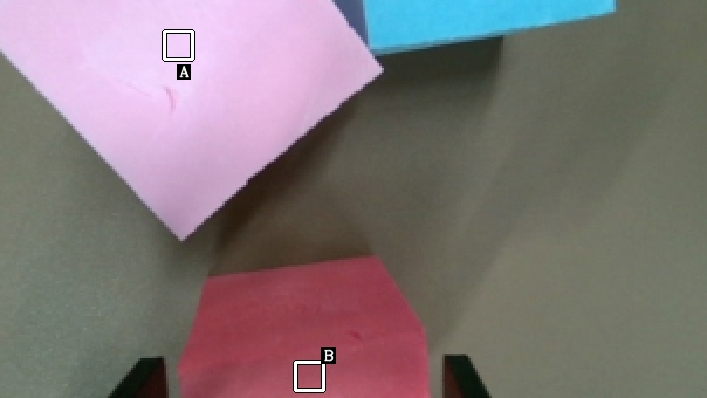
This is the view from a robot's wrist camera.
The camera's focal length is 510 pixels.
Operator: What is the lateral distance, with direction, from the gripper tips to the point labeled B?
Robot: 0.3 cm to the right.
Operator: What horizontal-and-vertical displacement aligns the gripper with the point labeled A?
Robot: 2.3 cm to the left, 9.5 cm up.
